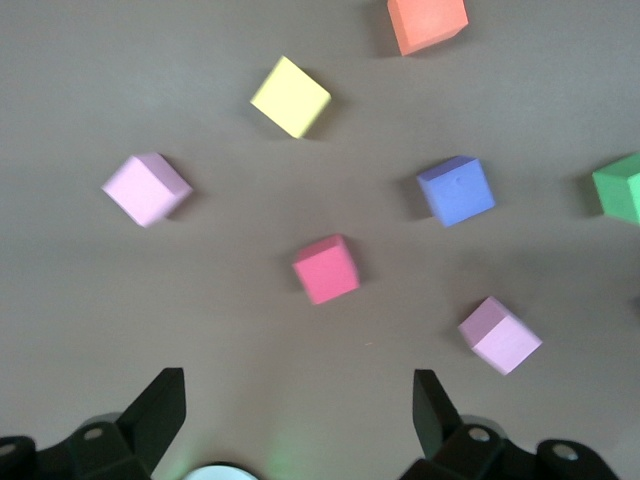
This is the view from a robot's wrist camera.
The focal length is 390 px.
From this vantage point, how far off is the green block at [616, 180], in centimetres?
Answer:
Its depth is about 44.3 centimetres.
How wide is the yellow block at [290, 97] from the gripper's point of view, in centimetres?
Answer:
About 6.6 centimetres across.
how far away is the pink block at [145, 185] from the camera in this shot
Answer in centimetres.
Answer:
45.8 centimetres.
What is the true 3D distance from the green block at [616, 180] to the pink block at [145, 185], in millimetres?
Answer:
Around 549 millimetres.
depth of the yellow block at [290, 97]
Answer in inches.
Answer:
16.3 inches.
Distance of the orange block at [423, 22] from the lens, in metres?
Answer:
About 0.393 metres from the camera.
